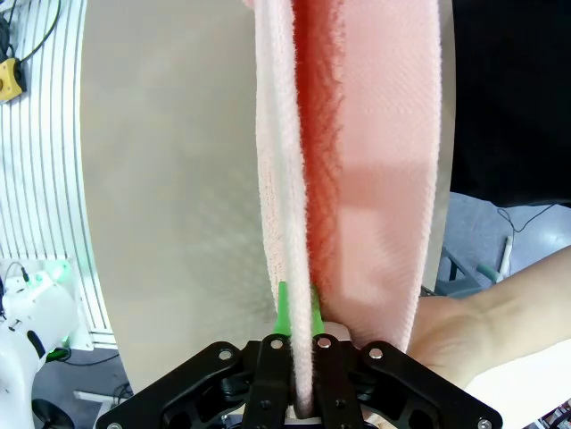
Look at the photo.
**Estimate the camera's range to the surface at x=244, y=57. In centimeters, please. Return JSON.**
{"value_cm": 41.5}

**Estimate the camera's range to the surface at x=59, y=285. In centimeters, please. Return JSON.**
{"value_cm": 58.5}

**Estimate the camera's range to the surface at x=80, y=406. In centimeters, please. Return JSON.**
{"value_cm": 166.2}

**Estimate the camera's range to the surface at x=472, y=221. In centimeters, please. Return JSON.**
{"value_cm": 160.9}

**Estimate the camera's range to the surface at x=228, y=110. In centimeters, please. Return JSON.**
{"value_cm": 43.3}

